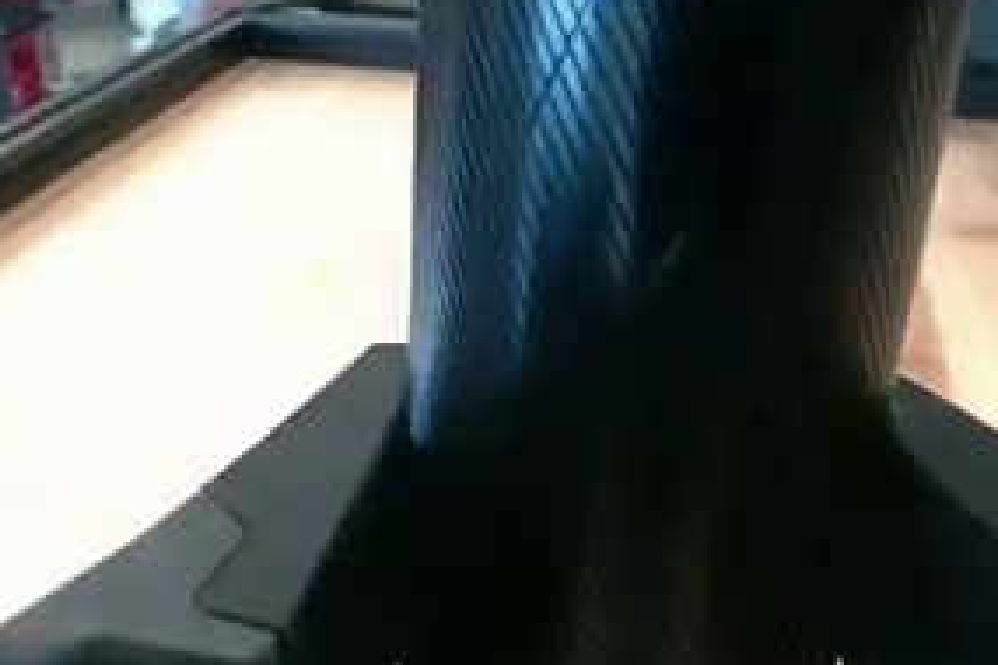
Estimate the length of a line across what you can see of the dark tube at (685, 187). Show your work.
Physical span ≈ 3.5 cm
Edge pixels: (419, 177), (930, 197)
Span in the image = √((930 - 419)² + (197 - 177)²) = 511 px
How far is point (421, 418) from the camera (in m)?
0.085
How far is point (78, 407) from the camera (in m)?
0.302
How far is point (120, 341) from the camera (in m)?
0.335
